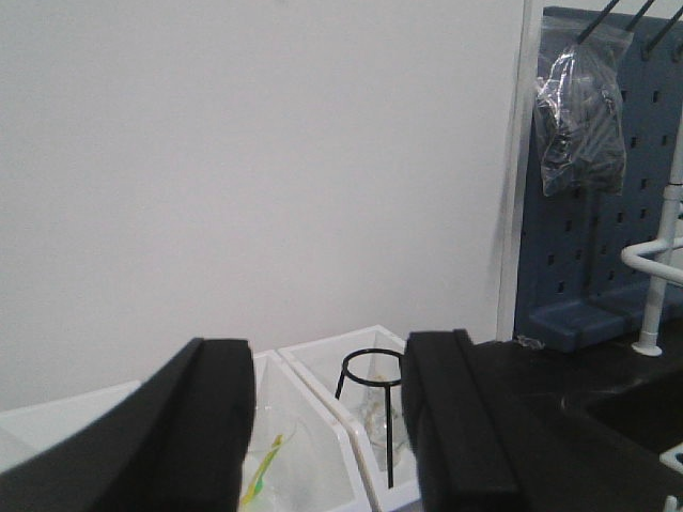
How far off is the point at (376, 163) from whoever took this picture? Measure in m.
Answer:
0.735 m.
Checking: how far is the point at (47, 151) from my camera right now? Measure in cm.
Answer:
53.5 cm.
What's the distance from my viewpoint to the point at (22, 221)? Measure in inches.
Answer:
21.3 in.
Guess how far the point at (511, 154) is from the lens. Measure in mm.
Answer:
852 mm.
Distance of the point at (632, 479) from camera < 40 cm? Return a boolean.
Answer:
False
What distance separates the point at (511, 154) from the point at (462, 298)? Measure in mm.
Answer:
249 mm.
